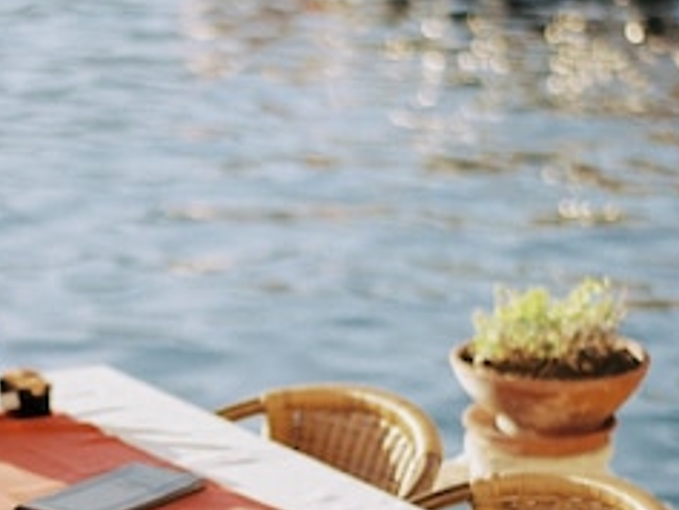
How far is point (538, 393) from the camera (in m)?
5.07
